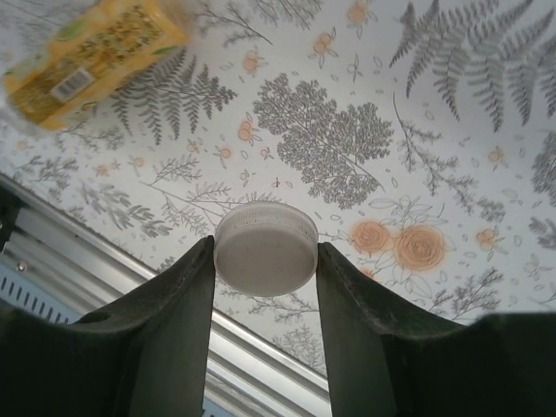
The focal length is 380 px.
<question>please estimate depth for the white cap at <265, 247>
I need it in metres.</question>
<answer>0.136</answer>
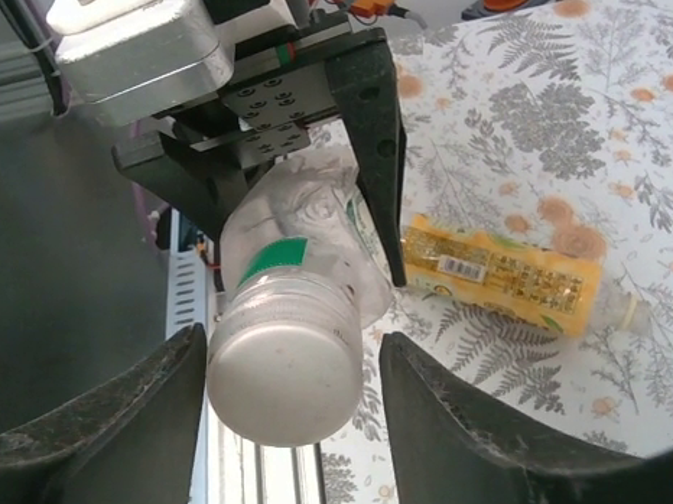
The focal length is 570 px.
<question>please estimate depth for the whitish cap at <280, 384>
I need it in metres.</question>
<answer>0.136</answer>
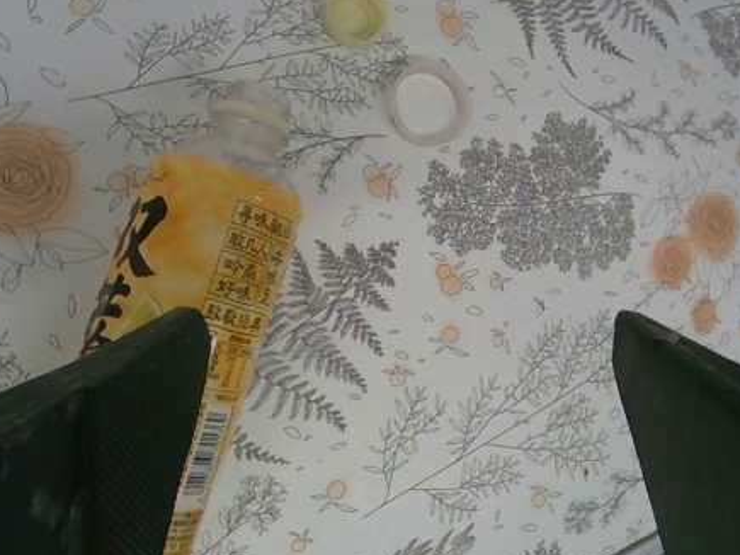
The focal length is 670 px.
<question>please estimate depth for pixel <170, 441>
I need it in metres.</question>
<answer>0.123</answer>
